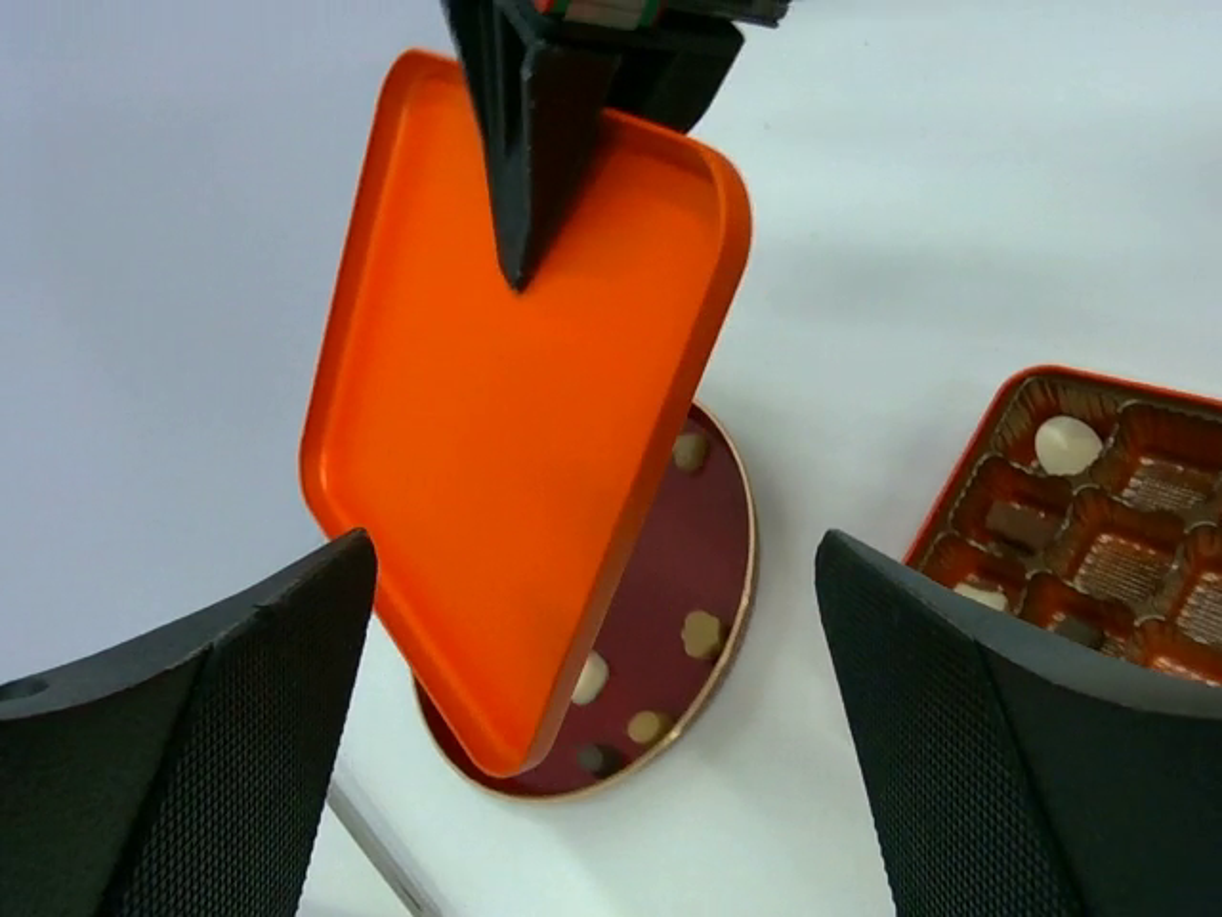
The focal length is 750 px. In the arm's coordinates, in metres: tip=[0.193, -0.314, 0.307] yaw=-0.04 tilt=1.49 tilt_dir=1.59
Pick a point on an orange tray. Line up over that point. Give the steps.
Orange tray: pixel (493, 425)
Where the gripper would land: (976, 783)
Error right in the image ≈ -0.062 m
Error up in the image ≈ 0.077 m
Image right, in the arm's axes = (cos(yaw), sin(yaw)) = (cos(-0.04), sin(-0.04)) = (0.999, -0.040)
Image up, in the arm's axes = (-sin(yaw), cos(yaw)) = (0.040, 0.999)
Move = error right · image right + error up · image up = -0.062 · (0.999, -0.040) + 0.077 · (0.040, 0.999) = (-0.059, 0.079) m
New position = tip + move = (0.193, -0.314) + (-0.059, 0.079) = (0.134, -0.235) m
Distance to move = √((-0.059)² + 0.079²) = 0.099 m
Already lined up (within 0.02 m)? 0.099 ≥ 0.02, so no
